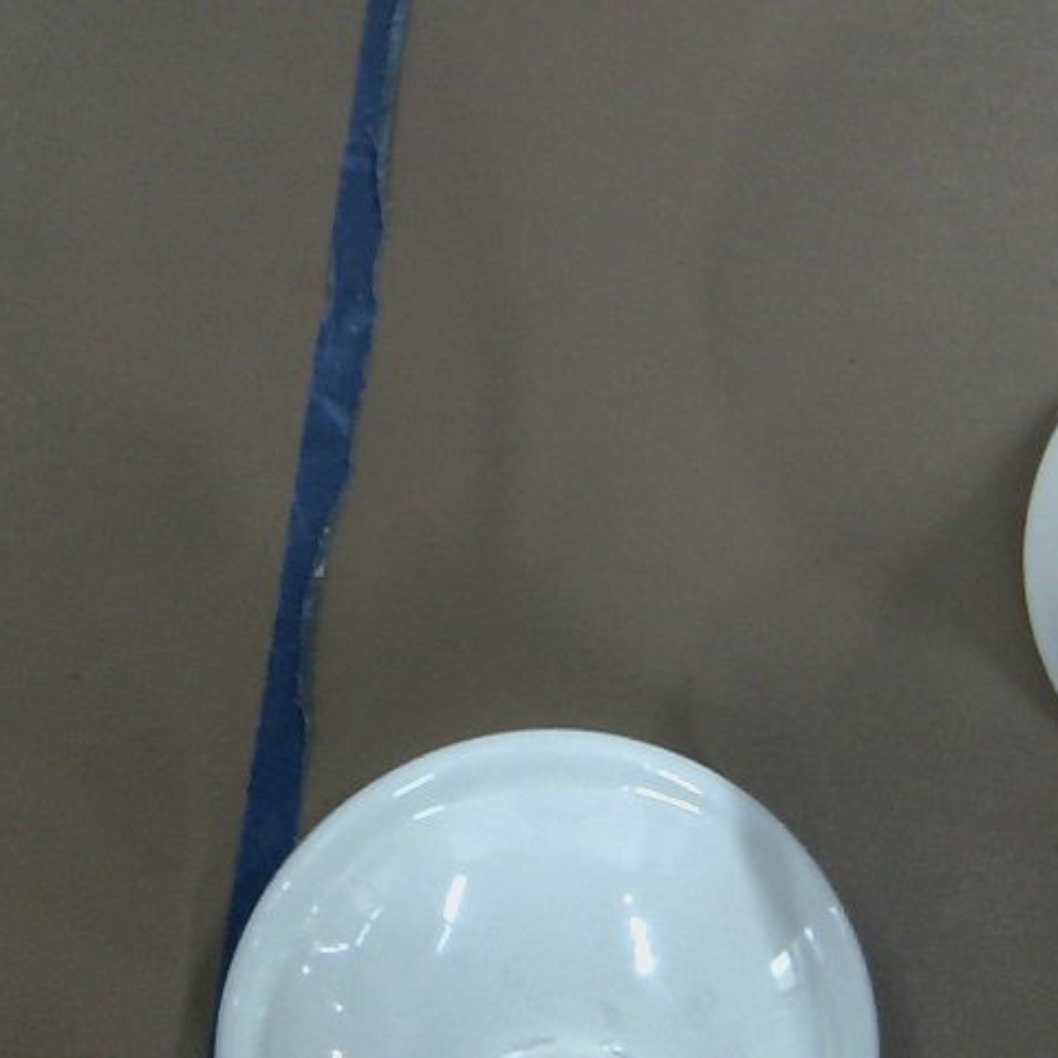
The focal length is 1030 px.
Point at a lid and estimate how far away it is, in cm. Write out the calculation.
Pixel: (547, 904)
Endpoints: (265, 893), (834, 893)
Span in pixels = 834 - 265 = 569 px
Physical span ~ 9.2 cm
Depth = focal length * physical span / span in pixels = 1030 * 9.2 / 569 = 16.7 cm
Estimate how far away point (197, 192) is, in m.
0.175
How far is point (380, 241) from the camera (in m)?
0.176
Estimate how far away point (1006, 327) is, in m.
0.180
